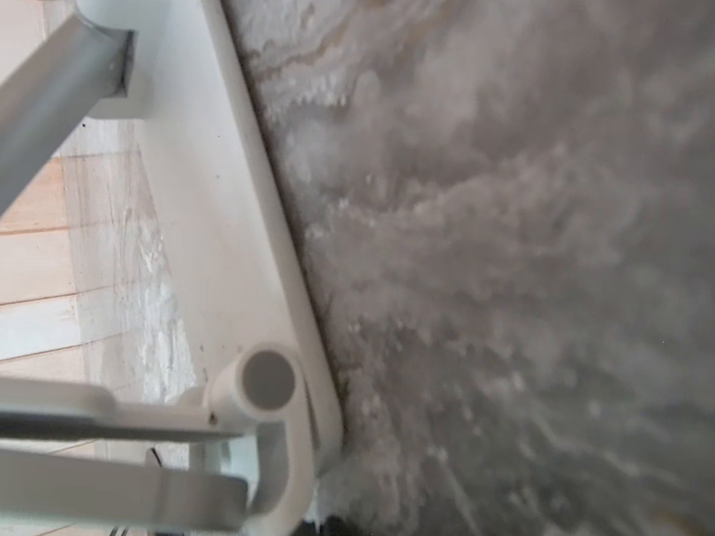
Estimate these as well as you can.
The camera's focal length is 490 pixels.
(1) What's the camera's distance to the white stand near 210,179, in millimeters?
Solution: Its depth is about 102 mm.
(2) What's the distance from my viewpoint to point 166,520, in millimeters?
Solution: Roughly 68 mm.
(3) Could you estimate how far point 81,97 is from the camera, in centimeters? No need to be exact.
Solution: About 11 cm.
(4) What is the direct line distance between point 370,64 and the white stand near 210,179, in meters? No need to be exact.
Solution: 0.05 m
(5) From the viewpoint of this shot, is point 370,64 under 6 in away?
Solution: yes
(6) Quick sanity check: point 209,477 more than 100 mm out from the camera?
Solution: no
